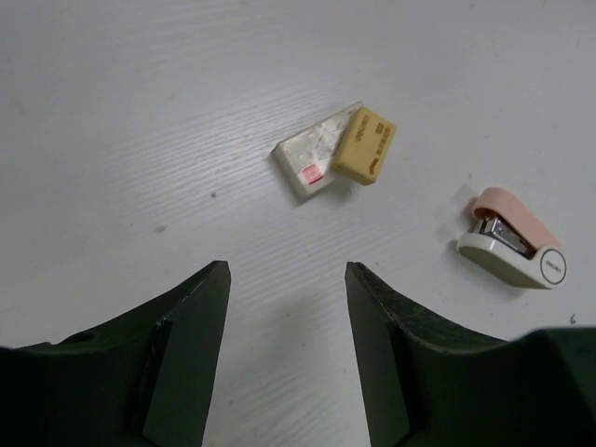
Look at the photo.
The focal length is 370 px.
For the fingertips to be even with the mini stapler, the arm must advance 0.04 metres.
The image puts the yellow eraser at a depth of 0.18 metres.
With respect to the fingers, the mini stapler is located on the right.
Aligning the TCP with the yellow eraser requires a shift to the right.
